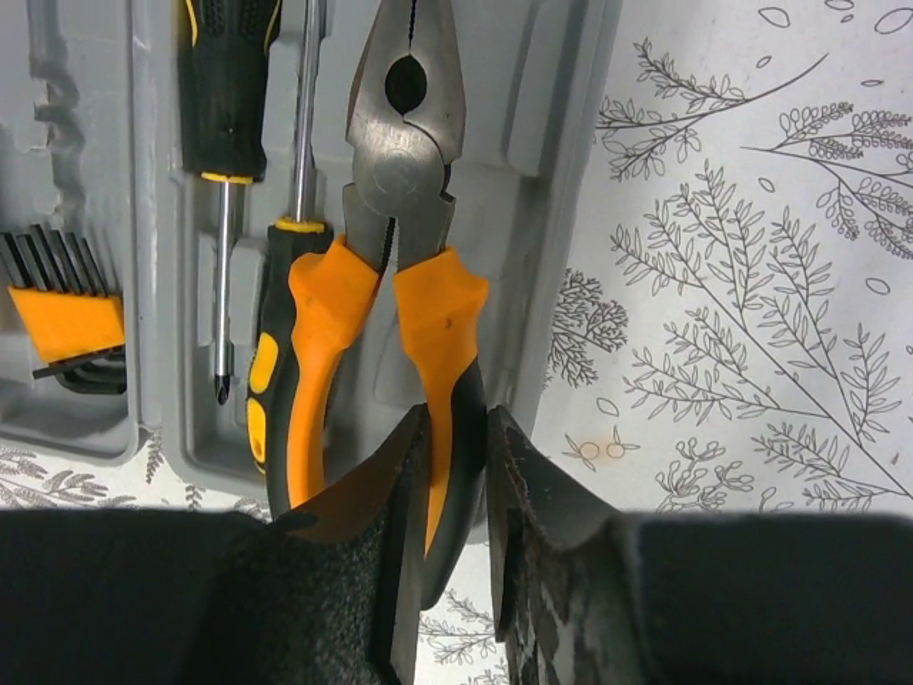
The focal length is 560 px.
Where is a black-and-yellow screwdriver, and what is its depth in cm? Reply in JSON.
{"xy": [296, 236], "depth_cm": 16.0}
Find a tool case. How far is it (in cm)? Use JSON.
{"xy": [90, 127], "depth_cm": 17.1}
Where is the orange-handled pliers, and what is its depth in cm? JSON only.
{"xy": [407, 106], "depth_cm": 11.2}
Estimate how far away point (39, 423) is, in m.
0.202
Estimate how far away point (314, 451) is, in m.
0.144
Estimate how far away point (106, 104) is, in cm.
17.0
